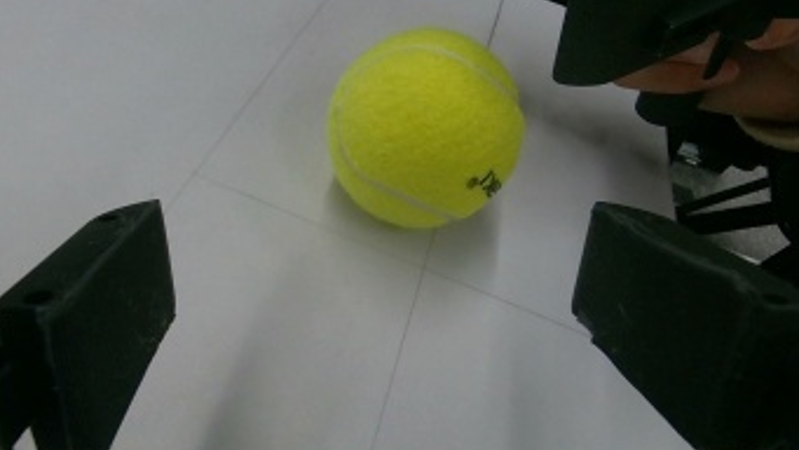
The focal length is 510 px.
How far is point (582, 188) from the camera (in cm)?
23.7
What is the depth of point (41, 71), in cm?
20.1
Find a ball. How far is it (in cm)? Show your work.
Location: (429, 125)
Edge pixels: (352, 200), (495, 57)
Size in pixels = sqrt((495 - 352)^2 + (200 - 57)^2) = 202 px
True size ≈ 6.3 cm
Distance = focal length * true size / size in pixels = 510 * 6.3 / 202 = 15.9 cm
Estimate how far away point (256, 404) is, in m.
0.146
